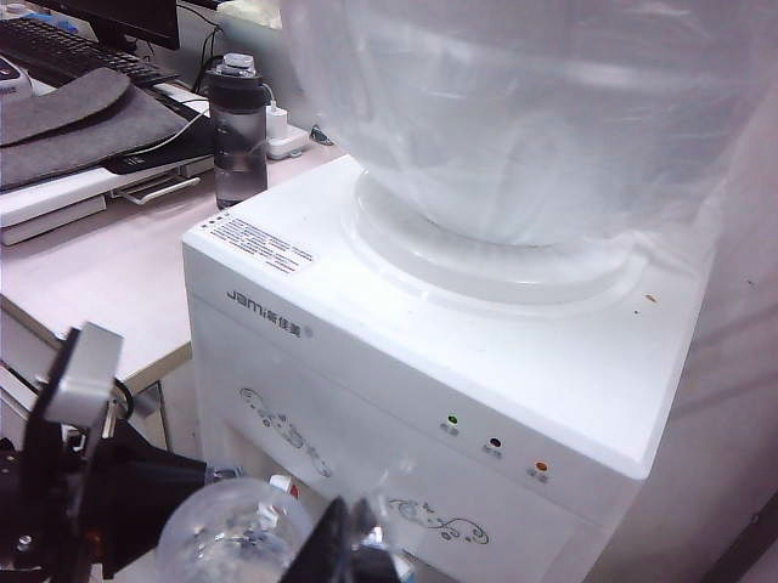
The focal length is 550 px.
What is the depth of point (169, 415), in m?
0.576
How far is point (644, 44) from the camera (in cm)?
21.2
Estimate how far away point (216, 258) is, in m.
0.332
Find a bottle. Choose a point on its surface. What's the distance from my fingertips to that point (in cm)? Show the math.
Where the fingertips would meet: at (344, 504), depth ≈ 9.6 cm
Bottle: at (238, 100), depth ≈ 66.6 cm
Ahead = object depth - fingertip depth = 66.6 - 9.6 = 57.0 cm
Right of the fingertips ≈ -18.0 cm
Down from the fingertips ≈ -26.5 cm
Distance = √(ahead² + right² + down²) = √(57.0² + (-18.0)² + (-26.5)²) = 65.4 cm
